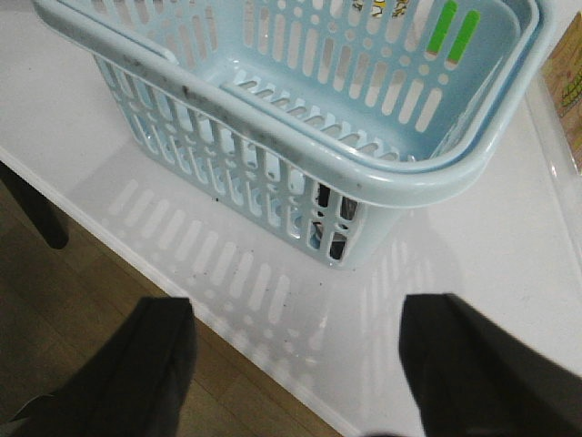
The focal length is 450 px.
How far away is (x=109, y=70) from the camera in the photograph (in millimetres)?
326

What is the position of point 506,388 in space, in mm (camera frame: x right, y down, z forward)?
(38, 31, 78)

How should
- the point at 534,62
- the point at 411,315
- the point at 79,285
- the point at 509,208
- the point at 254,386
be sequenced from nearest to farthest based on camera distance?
1. the point at 411,315
2. the point at 534,62
3. the point at 509,208
4. the point at 254,386
5. the point at 79,285

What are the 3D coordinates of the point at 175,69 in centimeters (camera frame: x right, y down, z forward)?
(-6.1, -7.5, 24.4)

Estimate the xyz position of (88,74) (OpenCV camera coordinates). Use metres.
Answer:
(-0.220, -0.147, 0.497)

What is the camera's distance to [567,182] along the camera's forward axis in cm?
45.8

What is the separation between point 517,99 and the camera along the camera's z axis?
0.252m

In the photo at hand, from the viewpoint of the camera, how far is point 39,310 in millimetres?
1147

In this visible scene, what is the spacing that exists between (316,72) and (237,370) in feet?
2.700

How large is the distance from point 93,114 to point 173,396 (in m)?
0.438

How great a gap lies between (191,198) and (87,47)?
17.7 cm

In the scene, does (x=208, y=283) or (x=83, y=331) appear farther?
(x=83, y=331)

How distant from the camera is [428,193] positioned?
0.222 m

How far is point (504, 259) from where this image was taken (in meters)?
0.408

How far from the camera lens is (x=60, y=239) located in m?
1.220

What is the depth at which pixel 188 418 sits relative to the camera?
3.340 ft

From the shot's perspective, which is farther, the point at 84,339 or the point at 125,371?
the point at 84,339

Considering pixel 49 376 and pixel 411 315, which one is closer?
pixel 411 315

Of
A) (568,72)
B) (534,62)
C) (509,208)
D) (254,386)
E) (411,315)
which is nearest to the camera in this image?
(411,315)

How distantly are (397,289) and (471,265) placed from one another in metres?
0.074

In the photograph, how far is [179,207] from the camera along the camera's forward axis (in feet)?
1.364

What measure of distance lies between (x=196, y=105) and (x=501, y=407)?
211mm

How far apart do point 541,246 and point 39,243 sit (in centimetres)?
123.8
